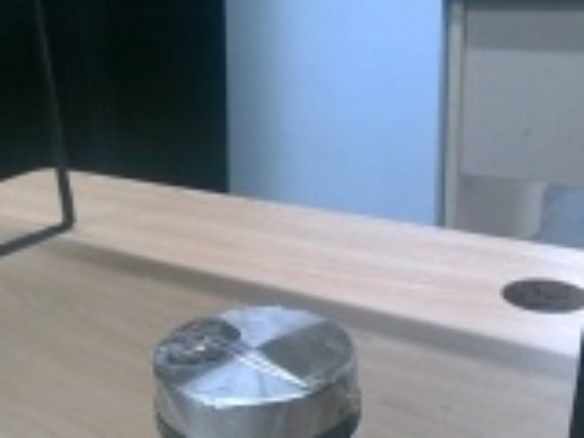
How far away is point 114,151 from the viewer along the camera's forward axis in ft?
5.761

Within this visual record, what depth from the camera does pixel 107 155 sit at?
1736 mm

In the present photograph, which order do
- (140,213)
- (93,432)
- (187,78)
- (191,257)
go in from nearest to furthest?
1. (93,432)
2. (191,257)
3. (140,213)
4. (187,78)

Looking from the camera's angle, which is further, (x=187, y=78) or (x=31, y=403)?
(x=187, y=78)

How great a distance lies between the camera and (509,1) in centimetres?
185.5

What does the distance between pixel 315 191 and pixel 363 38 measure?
1.424 ft

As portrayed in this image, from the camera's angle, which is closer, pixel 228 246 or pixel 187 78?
pixel 228 246

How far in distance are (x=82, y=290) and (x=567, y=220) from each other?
6.147 ft

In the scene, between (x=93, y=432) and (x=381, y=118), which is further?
(x=381, y=118)

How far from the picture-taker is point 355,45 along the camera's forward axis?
2051 mm

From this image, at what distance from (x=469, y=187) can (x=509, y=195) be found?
0.161 m

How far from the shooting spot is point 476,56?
6.332ft

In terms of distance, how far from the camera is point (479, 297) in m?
0.595

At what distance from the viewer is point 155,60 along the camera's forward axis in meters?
1.834

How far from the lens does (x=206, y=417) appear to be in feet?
0.785

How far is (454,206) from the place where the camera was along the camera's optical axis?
2026mm

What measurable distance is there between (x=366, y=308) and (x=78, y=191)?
1.604 ft

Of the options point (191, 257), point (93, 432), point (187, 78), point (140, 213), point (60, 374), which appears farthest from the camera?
point (187, 78)

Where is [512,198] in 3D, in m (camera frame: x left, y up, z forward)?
(-0.572, 0.048, 2.161)

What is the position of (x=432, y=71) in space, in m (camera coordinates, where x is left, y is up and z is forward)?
(-0.326, 0.345, 1.958)

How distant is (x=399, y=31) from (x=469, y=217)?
19.37 inches

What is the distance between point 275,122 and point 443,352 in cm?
178.3

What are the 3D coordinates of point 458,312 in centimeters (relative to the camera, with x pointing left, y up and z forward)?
(-11.6, -6.7, 57.2)
